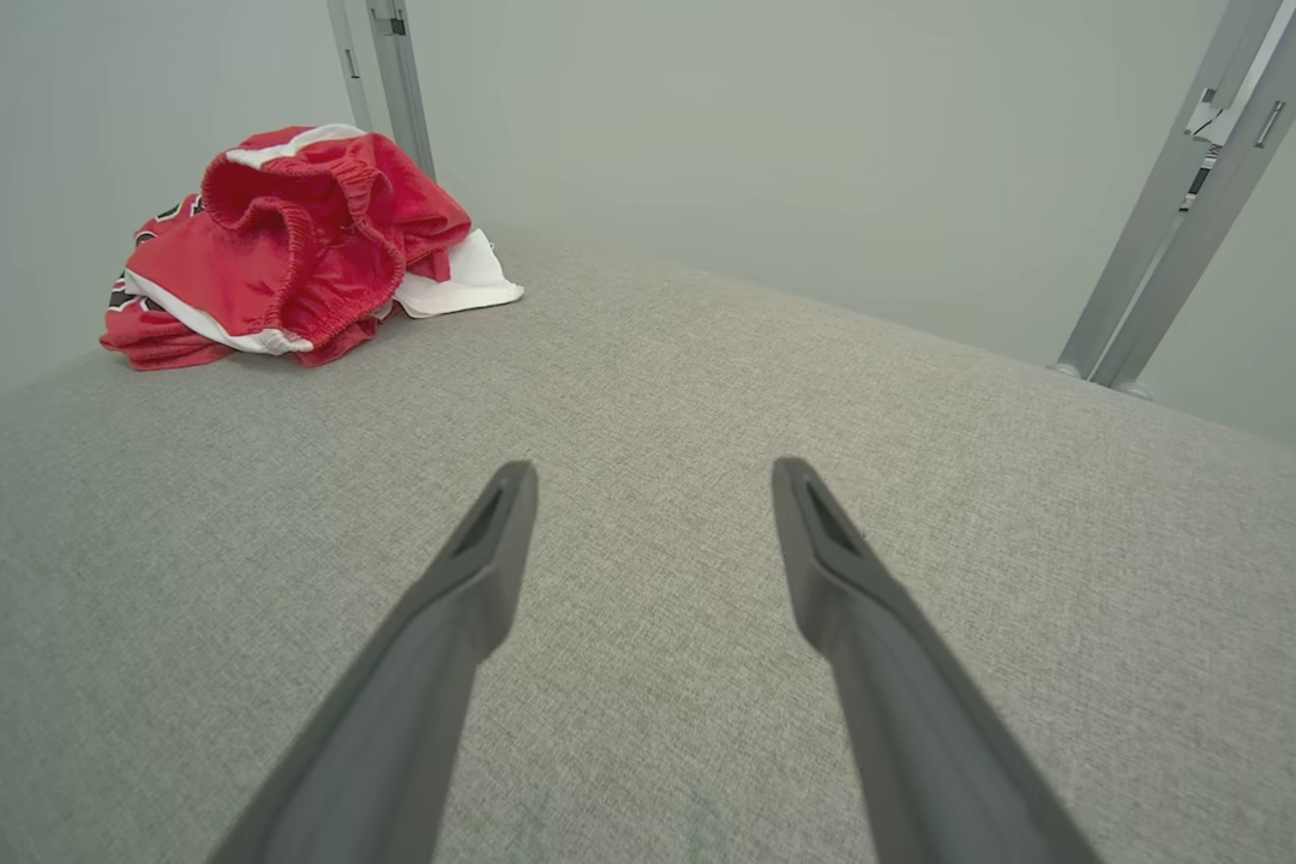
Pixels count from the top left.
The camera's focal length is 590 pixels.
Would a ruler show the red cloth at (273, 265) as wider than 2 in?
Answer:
Yes
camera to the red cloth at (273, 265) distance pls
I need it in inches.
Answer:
~13.8 in
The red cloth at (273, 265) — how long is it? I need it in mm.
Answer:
~213 mm
